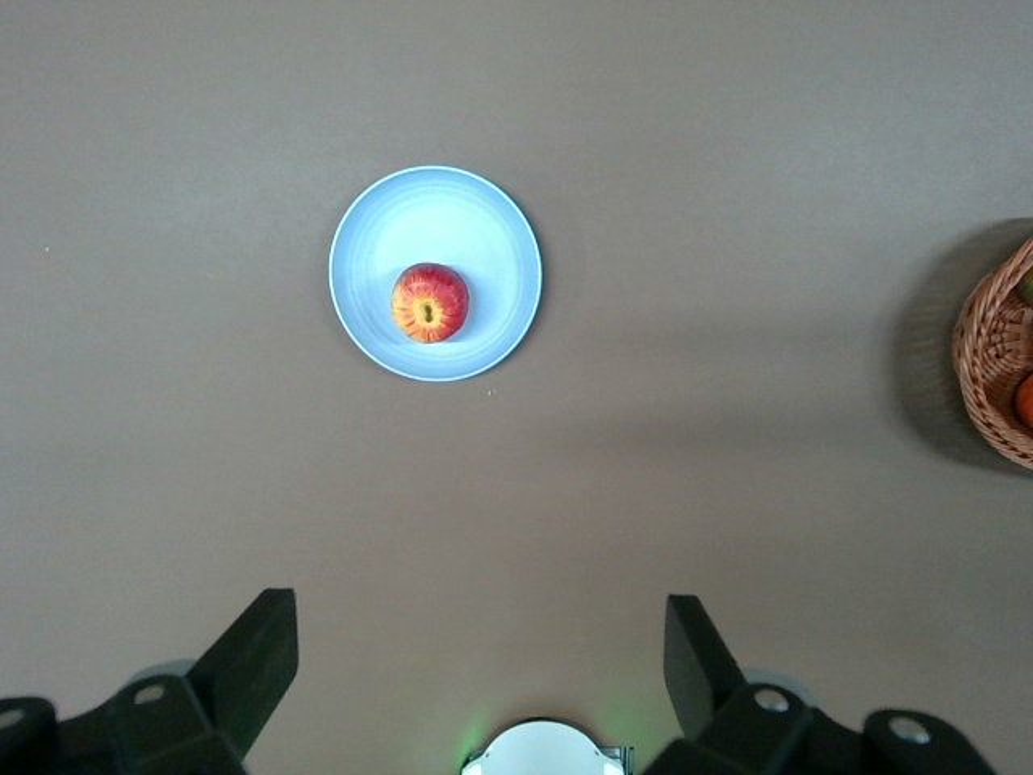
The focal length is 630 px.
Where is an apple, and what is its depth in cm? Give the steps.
Pixel: (428, 297)
Opposite edges: (430, 263), (430, 343)
Size in pixels = 343 - 263 = 80 px
True size ≈ 7.0 cm
Depth = focal length · true size / size in pixels = 630 · 7.0 / 80 = 55.1 cm
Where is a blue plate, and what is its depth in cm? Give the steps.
Pixel: (446, 217)
Opposite edges: (435, 167), (435, 380)
Size in pixels = 380 - 167 = 213 px
True size ≈ 19.7 cm
Depth = focal length · true size / size in pixels = 630 · 19.7 / 213 = 58.3 cm
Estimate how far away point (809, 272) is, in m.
0.602
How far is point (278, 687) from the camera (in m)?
0.141
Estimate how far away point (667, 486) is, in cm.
65.4
